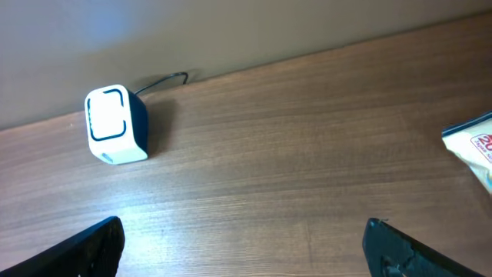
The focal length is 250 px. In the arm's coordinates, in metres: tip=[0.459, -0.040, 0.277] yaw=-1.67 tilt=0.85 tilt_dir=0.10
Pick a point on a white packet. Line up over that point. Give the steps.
White packet: pixel (473, 146)
Where the gripper would land: (287, 240)
Error right in the image ≈ 0.238 m
Error up in the image ≈ 0.108 m
Image right, in the arm's axes = (cos(yaw), sin(yaw)) = (cos(-1.67), sin(-1.67)) = (-0.099, -0.995)
Image up, in the arm's axes = (-sin(yaw), cos(yaw)) = (0.995, -0.099)
Move = error right × image right + error up × image up = 0.238 × (-0.099, -0.995) + 0.108 × (0.995, -0.099) = (0.084, -0.248) m
Goal = tip + move = (0.459, -0.040) + (0.084, -0.248) = (0.543, -0.288) m
Distance to move = √(0.084² + (-0.248)²) = 0.262 m
Lined up already (within 0.02 m)? 0.262 ≥ 0.02, so no
